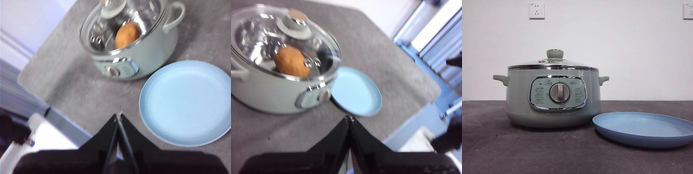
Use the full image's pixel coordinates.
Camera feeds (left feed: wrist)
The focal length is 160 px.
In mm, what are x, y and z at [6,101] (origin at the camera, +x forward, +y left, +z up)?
(1387, 948, -126)

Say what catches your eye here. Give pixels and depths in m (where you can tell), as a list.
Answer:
- pale green steamer [144, 50]: 0.363 m
- lid [123, 21]

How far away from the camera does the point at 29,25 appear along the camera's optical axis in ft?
4.286

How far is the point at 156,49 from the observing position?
375mm

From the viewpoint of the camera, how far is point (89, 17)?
478mm

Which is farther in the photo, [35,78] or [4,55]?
[4,55]

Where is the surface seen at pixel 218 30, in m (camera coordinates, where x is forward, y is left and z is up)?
(0.424, -0.259, 0.146)

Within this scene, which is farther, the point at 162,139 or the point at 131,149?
the point at 162,139

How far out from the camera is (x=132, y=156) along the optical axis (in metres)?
0.075

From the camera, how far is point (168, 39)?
0.385m

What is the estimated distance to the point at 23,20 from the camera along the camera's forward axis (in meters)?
1.264

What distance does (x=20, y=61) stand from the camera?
4.512 feet

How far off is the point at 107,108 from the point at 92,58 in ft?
0.481

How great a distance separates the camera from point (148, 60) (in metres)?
0.385

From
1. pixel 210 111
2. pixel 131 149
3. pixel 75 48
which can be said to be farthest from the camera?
pixel 75 48

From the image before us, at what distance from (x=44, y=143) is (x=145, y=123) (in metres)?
0.343

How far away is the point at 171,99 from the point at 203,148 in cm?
11.9

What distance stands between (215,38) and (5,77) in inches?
58.46
